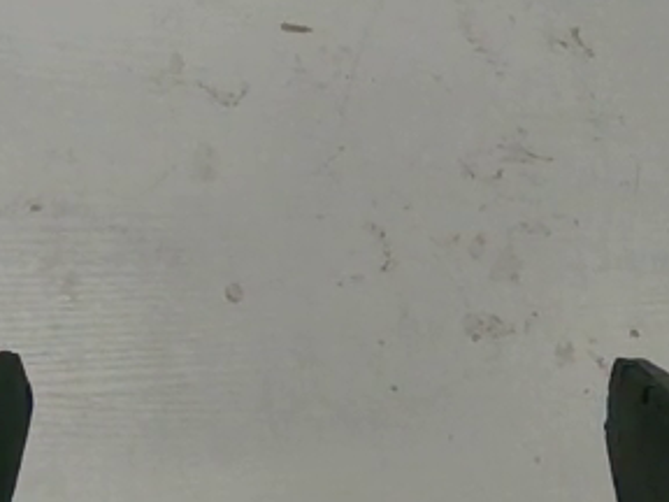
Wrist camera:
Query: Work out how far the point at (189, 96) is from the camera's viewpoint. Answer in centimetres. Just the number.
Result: 38.1
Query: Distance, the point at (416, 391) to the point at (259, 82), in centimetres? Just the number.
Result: 13.3
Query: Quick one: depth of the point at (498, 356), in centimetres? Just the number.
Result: 39.3
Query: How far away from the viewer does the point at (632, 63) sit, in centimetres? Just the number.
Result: 44.2
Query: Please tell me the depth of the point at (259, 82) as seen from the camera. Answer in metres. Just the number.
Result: 0.390
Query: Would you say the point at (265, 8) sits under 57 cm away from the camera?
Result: yep
